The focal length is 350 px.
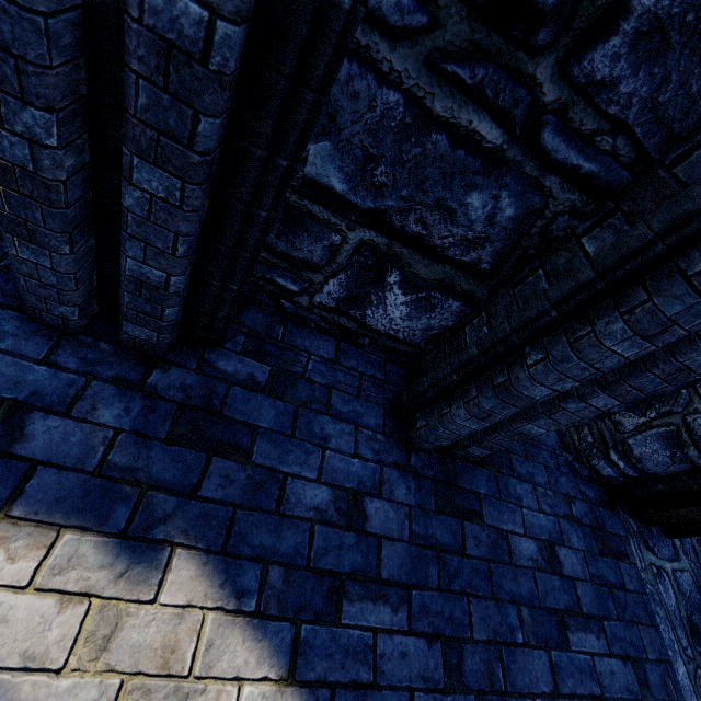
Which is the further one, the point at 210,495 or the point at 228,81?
the point at 210,495

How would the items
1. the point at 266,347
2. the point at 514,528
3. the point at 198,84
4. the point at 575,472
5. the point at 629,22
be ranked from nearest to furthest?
1. the point at 198,84
2. the point at 629,22
3. the point at 266,347
4. the point at 514,528
5. the point at 575,472

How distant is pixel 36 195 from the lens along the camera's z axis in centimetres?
103

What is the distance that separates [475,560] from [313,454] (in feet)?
3.71

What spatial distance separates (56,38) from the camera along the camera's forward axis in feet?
2.52

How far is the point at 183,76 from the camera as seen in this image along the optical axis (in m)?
0.79

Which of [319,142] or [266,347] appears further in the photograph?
[266,347]

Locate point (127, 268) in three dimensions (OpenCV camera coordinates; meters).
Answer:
(-0.80, -0.29, 1.26)

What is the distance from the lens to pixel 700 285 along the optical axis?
1.09 metres

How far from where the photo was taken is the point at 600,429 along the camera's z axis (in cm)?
293

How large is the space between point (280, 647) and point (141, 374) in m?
1.29

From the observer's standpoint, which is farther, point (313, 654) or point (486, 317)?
point (486, 317)

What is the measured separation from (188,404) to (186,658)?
3.12ft

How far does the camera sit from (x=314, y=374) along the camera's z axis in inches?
83.3

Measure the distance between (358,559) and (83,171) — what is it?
6.15ft

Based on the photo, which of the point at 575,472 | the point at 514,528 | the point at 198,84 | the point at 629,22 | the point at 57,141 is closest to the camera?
the point at 198,84

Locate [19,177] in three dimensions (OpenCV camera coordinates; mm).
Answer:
(-934, -486, 988)

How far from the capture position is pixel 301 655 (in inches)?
54.6

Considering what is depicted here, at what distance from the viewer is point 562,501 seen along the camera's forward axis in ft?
8.66

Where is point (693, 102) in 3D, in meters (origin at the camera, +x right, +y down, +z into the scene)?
(1.20, -0.87, 1.23)

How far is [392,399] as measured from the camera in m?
2.30

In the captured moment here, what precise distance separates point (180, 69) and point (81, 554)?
59.8 inches

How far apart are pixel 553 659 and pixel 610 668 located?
491 millimetres
